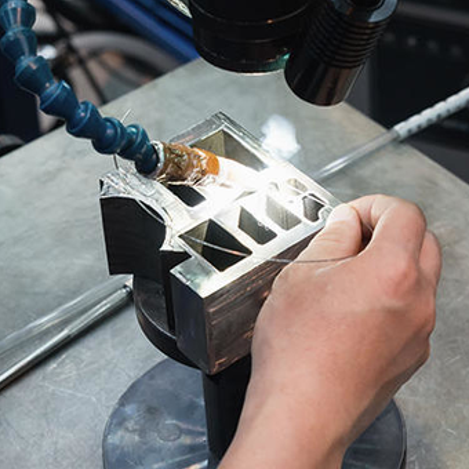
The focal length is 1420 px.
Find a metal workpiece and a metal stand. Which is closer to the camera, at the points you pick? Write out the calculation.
Metal workpiece: pixel (214, 240), depth ≈ 69.0 cm
Metal stand: pixel (202, 433), depth ≈ 77.8 cm
Comparison: 69.0 < 77.8
Answer: metal workpiece
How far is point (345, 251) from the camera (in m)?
0.662
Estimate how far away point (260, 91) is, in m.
0.975
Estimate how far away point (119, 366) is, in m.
0.818
